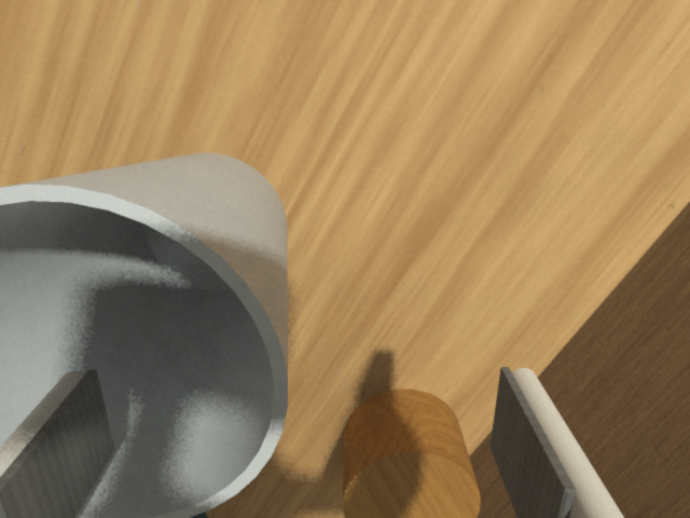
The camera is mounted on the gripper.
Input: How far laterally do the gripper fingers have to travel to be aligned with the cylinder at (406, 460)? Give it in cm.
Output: right by 3.5 cm
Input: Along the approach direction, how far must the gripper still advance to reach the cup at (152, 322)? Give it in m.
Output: around 0.062 m
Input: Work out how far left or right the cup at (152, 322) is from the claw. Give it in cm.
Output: left by 5.9 cm
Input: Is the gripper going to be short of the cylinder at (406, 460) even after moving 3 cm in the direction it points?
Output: yes
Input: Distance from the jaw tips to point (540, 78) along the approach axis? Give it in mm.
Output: around 91 mm
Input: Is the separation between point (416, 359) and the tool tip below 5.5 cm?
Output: no
